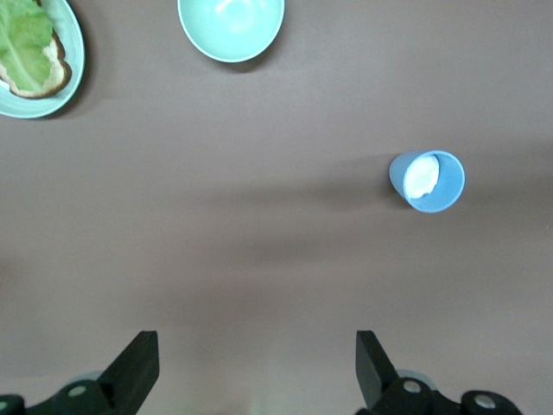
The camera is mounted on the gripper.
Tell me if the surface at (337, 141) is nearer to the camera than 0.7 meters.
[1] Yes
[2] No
[1]
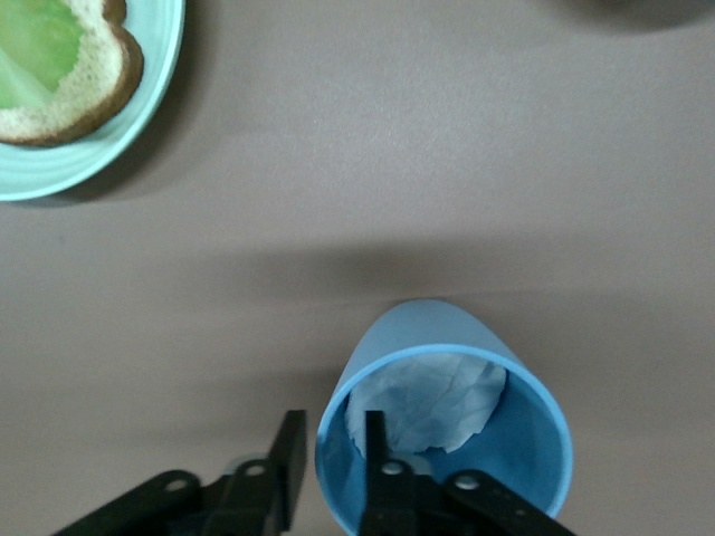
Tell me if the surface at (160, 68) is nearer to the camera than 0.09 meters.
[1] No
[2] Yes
[1]
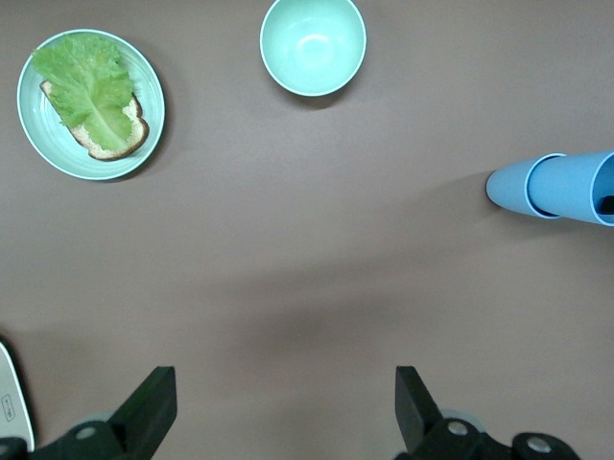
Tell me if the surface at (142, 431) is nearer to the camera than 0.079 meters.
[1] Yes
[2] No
[2]
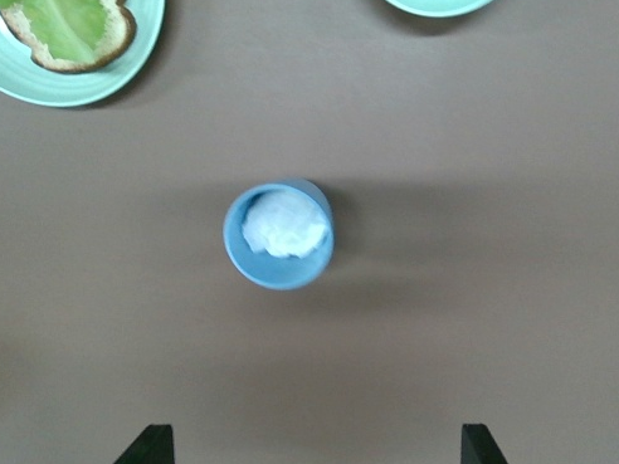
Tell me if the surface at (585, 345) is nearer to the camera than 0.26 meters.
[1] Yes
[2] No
[2]
